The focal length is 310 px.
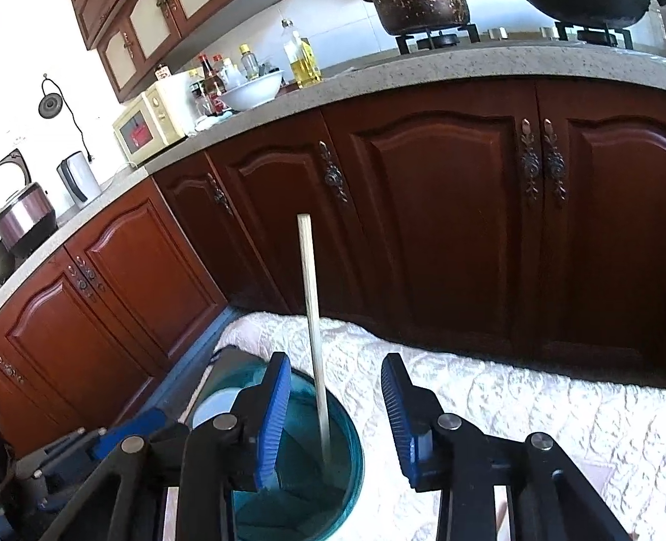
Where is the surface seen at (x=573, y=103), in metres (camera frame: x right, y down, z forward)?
(0.370, -0.264, 0.326)

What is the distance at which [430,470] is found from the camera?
68 mm

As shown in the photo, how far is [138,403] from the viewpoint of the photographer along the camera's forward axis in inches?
39.97

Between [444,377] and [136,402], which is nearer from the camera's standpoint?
[444,377]

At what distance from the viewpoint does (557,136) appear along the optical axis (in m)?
0.376

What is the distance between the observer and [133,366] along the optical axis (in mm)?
1003

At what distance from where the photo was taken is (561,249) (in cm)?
49.1

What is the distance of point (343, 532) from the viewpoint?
19.8 centimetres

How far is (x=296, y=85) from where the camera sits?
92.3 cm

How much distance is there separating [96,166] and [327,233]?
4.361ft

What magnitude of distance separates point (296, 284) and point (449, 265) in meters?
0.511

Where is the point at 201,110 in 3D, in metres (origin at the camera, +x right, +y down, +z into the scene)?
(-0.507, -0.630, 1.031)

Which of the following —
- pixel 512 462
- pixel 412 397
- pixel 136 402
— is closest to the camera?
pixel 512 462

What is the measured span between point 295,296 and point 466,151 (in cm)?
73.6

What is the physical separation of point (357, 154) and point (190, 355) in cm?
109.8

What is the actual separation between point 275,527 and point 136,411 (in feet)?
4.003

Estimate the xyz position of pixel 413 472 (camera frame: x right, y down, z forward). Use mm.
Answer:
(22, 53, 69)

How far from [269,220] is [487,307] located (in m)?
0.619

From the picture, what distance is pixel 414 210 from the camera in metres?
0.622

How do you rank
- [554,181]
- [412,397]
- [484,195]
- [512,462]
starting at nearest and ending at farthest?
1. [512,462]
2. [412,397]
3. [554,181]
4. [484,195]

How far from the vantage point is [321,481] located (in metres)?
0.171

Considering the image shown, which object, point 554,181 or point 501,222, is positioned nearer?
point 554,181

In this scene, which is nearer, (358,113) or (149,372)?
(358,113)
